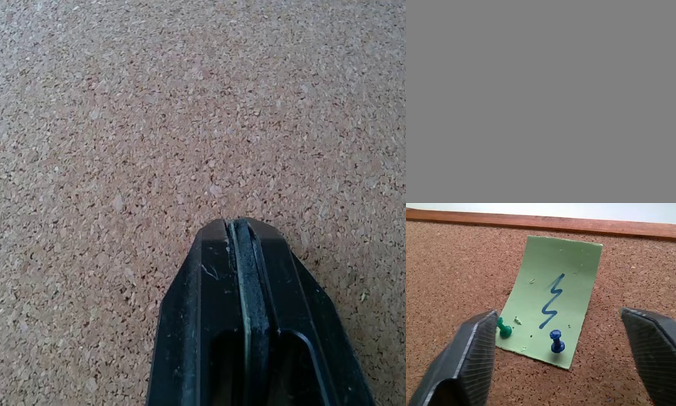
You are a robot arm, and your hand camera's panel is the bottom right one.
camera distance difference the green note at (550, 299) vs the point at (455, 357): 0.069 m.
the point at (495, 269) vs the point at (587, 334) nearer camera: The point at (587, 334).
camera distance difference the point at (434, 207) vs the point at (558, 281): 0.095 m.
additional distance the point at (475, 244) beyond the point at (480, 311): 0.046 m.
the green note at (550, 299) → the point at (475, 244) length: 0.094 m.
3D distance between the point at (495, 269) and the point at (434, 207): 0.139 m.
